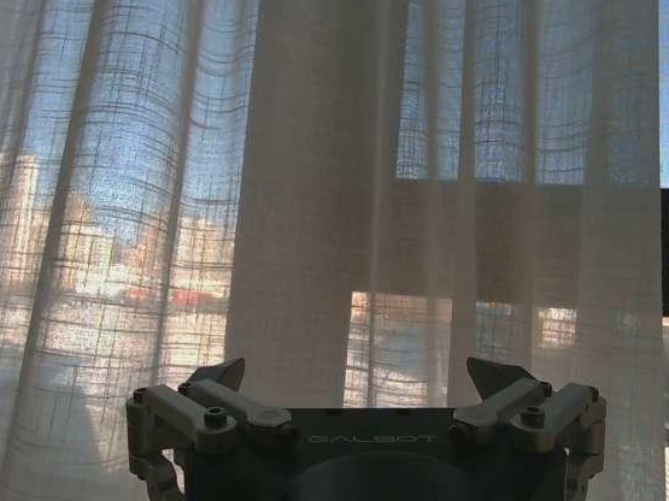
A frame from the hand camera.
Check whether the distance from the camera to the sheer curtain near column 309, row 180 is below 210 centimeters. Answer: no
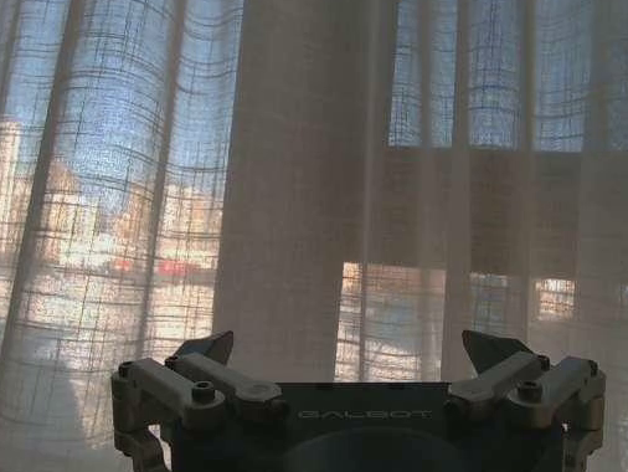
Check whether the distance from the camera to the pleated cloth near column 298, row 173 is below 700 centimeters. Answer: yes
